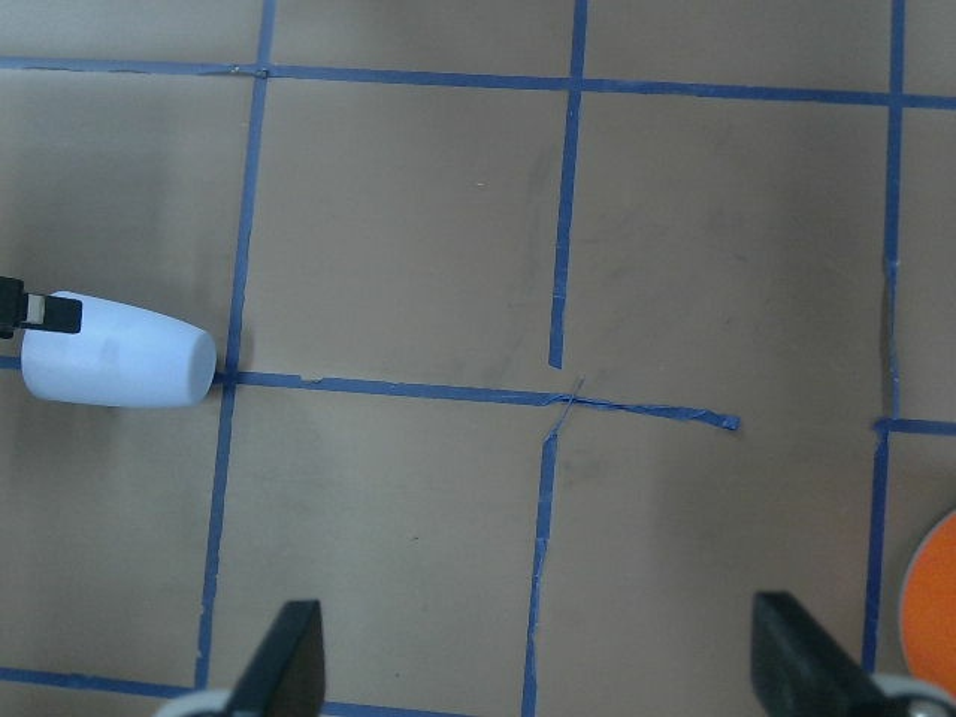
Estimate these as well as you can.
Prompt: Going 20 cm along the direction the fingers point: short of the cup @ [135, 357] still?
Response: Yes

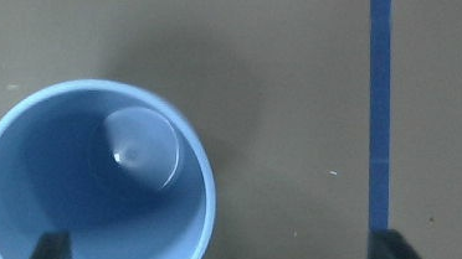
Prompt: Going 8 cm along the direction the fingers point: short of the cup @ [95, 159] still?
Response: Yes

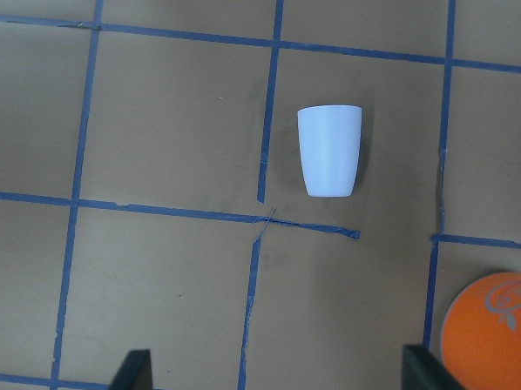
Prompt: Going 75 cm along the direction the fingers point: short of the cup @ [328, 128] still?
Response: No

